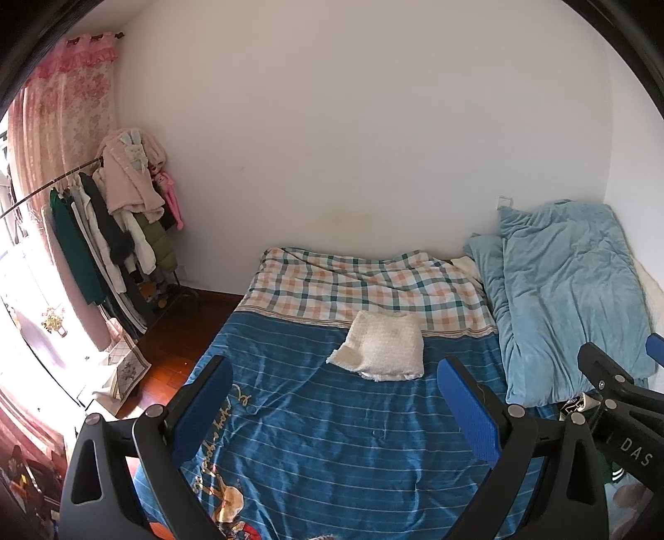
teleop here, will the folded white fluffy garment fit between the pads at 5 in open? Answer yes or no.
Answer:
No
For my depth test, please say which of the folded white fluffy garment and the blue striped bedspread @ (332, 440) is the farther object. Answer in a sentence.
Answer:
Out of the folded white fluffy garment and the blue striped bedspread, the one further from the camera is the folded white fluffy garment.
I need the actual distance from the folded white fluffy garment @ (383, 351) to the blue striped bedspread, not the on-screen one. Answer in a sentence.
Answer:
Taking depth into account, the folded white fluffy garment and the blue striped bedspread are 11.8 in apart.
